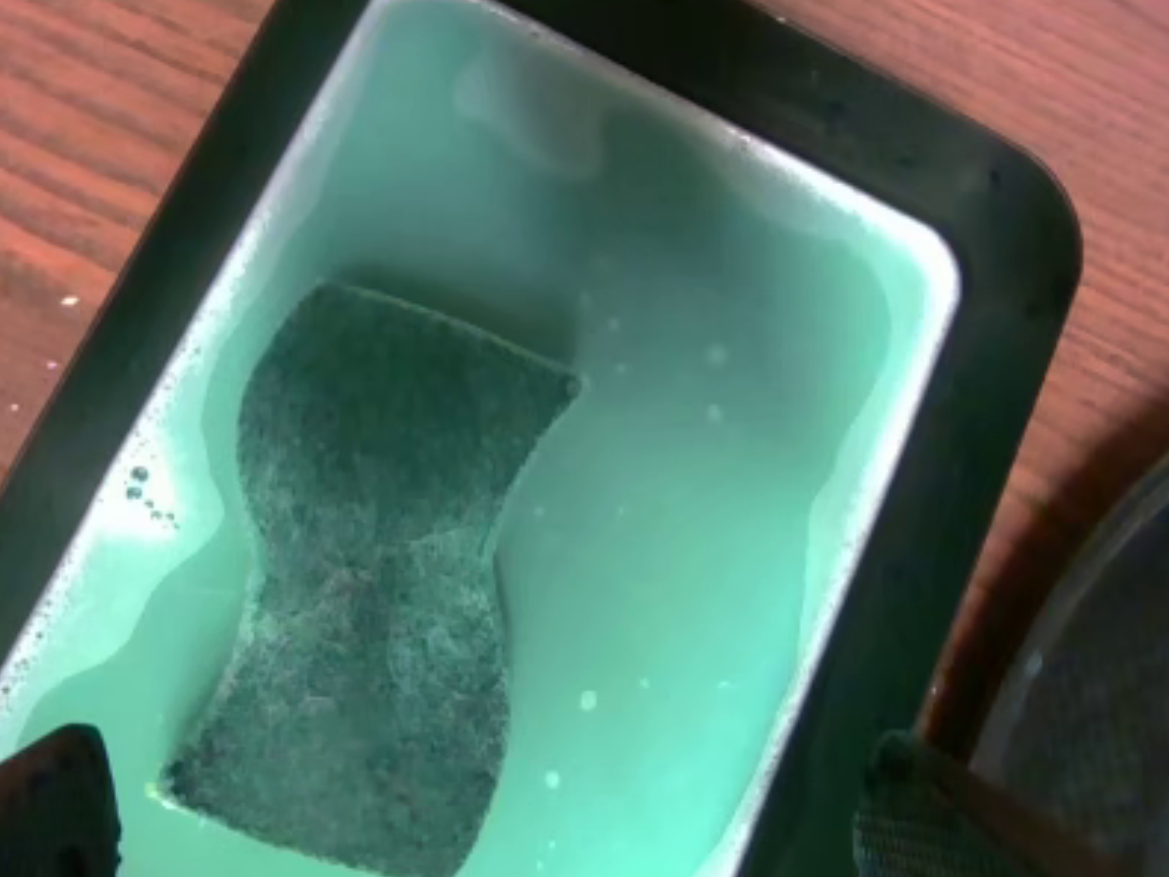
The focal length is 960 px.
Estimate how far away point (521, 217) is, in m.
0.236
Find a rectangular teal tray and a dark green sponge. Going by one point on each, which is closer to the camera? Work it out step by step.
Rectangular teal tray: at (895, 293), depth ≈ 24.7 cm
Dark green sponge: at (379, 574), depth ≈ 19.4 cm
Comparison: 19.4 < 24.7
Closer: dark green sponge
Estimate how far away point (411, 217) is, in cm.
23.3
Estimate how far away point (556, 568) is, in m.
0.229
